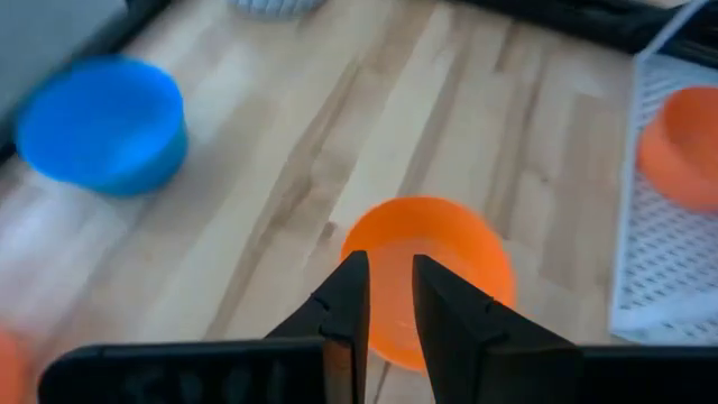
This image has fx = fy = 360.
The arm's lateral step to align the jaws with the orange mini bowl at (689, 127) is 29.8 centimetres right.
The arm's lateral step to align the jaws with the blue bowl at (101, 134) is 24.1 centimetres left.
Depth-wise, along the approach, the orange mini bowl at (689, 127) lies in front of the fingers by 24.9 centimetres.
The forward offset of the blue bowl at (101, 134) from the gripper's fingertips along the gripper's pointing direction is 22.3 centimetres.
